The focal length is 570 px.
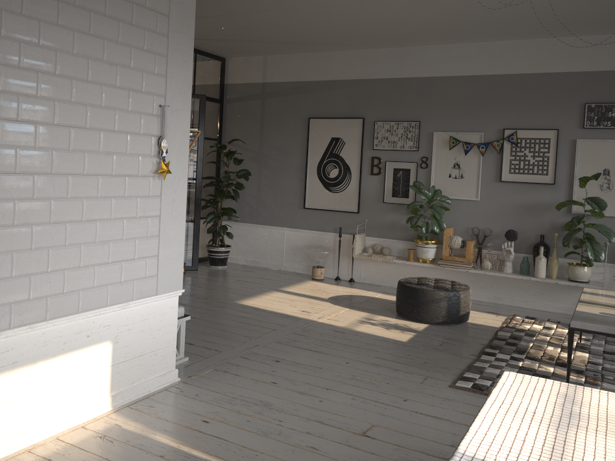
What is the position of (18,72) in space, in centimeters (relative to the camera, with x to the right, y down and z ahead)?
(-131, -71, 253)

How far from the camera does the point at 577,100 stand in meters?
6.15

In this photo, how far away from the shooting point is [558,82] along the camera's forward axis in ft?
20.4

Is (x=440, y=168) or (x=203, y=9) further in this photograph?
(x=440, y=168)

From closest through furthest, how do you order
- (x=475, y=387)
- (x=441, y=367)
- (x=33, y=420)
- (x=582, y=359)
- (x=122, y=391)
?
(x=33, y=420) → (x=122, y=391) → (x=475, y=387) → (x=441, y=367) → (x=582, y=359)

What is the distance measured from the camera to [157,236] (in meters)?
3.46

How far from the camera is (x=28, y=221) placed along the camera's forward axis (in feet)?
8.77

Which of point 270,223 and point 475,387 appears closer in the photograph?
point 475,387

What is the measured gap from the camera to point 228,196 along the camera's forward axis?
754 cm

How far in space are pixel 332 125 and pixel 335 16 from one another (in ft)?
6.39

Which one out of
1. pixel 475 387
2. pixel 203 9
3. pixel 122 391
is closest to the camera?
pixel 122 391

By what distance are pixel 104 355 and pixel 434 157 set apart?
190 inches

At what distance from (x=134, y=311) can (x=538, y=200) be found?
4.76 m

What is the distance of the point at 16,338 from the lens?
272 centimetres

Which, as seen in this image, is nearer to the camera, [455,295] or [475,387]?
[475,387]

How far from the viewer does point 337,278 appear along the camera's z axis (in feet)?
24.6

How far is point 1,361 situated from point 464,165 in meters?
5.40

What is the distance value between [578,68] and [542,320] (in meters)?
2.72

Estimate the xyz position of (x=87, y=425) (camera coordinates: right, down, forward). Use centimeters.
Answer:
(-116, 102, 309)

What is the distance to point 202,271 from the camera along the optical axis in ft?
24.9

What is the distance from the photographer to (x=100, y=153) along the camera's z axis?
3.00 m

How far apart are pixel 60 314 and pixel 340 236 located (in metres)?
4.87

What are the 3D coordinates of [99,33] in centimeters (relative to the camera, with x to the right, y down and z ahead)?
(-108, -102, 290)
